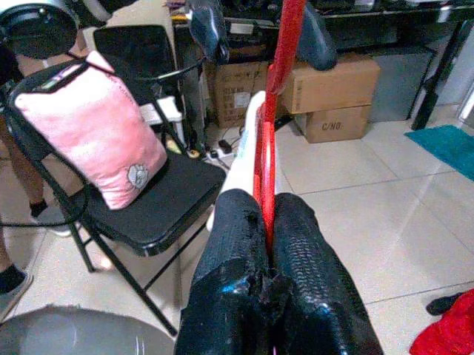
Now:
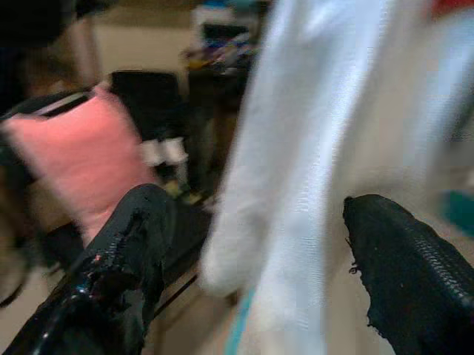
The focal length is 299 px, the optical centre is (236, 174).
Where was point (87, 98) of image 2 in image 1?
[83, 69]
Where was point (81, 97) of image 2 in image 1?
[78, 69]
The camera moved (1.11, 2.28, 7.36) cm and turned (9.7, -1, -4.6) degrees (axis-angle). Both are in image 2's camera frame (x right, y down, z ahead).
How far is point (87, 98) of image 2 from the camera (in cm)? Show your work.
Match in image 1: (83, 69)
Lens distortion: small
With the camera's turn undone = (83, 69) rotated by (-9.7, 1, 4.6) degrees = (103, 113)
Parallax in x = 103 - 87 = 16 px
Pixels from centre = 103 - 236 = -133 px
Depth = (focal length * move right - pixels from centre * move ahead) / parallax = (299 * 1.11 - (-133) * 7.36) / 16 = (331.89 - (-978.88)) / 16 = 1310.77 / 16 = 81.9 cm
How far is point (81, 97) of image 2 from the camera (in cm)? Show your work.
Match in image 1: (78, 69)
Lens distortion: small
With the camera's turn undone = (78, 69) rotated by (-9.7, 1, 4.6) degrees = (98, 113)
Parallax in x = 98 - 81 = 17 px
Pixels from centre = 98 - 236 = -138 px
Depth = (focal length * move right - pixels from centre * move ahead) / parallax = (299 * 1.11 - (-138) * 7.36) / 17 = (331.89 - (-1015.68)) / 17 = 1347.57 / 17 = 79.3 cm
